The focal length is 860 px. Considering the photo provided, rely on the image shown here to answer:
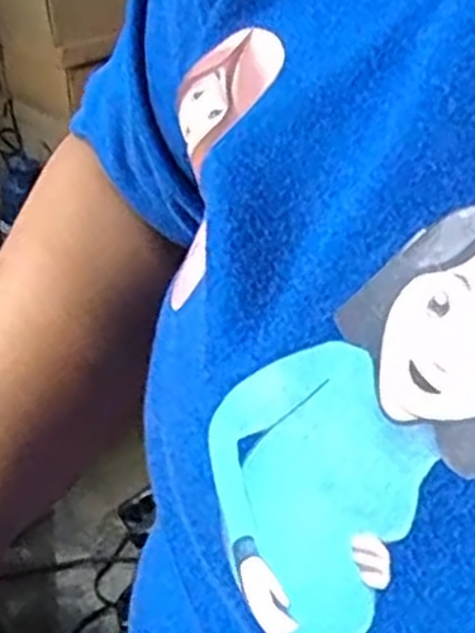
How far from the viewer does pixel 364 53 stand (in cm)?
18.5

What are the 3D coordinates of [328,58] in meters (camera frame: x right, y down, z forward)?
(0.020, -0.057, 0.191)

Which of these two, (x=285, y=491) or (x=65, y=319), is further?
(x=65, y=319)

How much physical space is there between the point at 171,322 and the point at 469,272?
8.4cm

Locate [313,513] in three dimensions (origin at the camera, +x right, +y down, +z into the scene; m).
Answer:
(0.014, 0.037, 0.162)

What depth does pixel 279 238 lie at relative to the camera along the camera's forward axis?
7.22 inches

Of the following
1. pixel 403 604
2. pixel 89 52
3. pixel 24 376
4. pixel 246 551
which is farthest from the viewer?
pixel 89 52

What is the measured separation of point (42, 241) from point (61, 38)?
0.794 metres

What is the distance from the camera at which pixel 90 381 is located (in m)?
0.308

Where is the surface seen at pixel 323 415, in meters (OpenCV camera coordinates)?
(0.017, 0.019, 0.166)

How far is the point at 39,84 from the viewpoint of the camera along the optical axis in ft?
3.822

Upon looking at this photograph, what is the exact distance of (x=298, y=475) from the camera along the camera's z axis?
16.5cm

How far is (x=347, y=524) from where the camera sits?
0.521 feet

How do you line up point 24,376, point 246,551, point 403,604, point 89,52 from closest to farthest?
point 403,604 → point 246,551 → point 24,376 → point 89,52

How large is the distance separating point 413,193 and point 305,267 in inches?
1.07

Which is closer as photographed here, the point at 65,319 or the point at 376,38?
the point at 376,38

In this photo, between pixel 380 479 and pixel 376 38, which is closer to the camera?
pixel 380 479

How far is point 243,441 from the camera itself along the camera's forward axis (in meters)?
0.173

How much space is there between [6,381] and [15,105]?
97.1cm

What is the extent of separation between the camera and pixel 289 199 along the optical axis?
18.4cm

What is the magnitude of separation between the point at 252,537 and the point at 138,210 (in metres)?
0.185

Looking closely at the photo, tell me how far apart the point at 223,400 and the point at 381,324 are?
36mm

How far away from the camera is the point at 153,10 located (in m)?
0.281
